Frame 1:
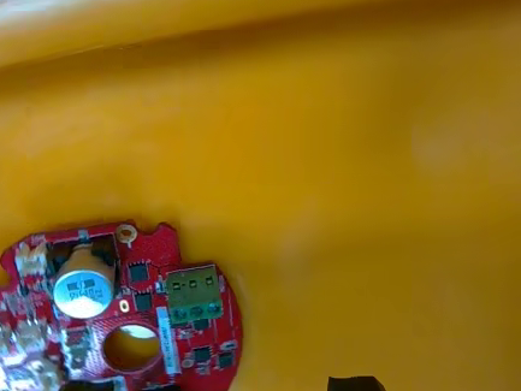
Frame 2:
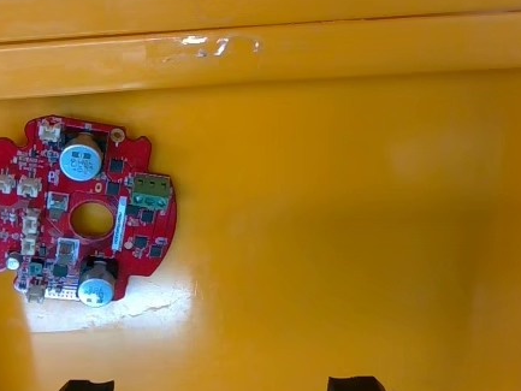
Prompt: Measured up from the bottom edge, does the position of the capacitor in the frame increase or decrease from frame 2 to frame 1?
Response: Decrease.

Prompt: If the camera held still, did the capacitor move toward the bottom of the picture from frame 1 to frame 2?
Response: No.

